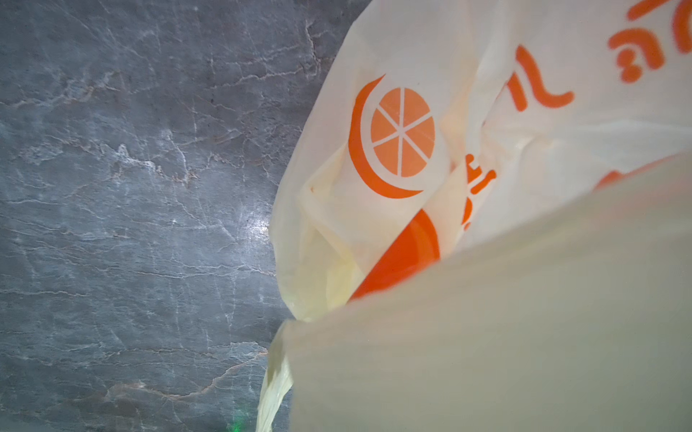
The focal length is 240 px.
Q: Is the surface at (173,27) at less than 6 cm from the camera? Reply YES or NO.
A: NO
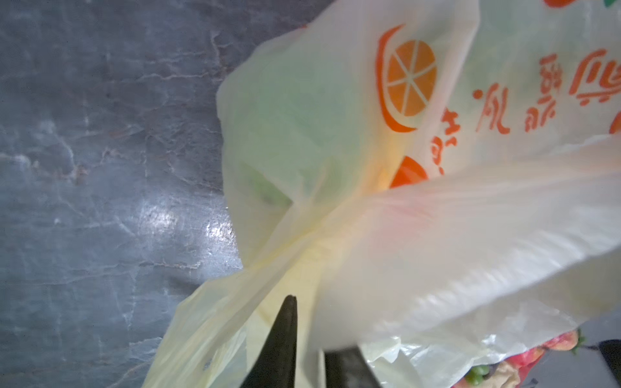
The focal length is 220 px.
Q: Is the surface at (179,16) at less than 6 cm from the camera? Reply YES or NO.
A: NO
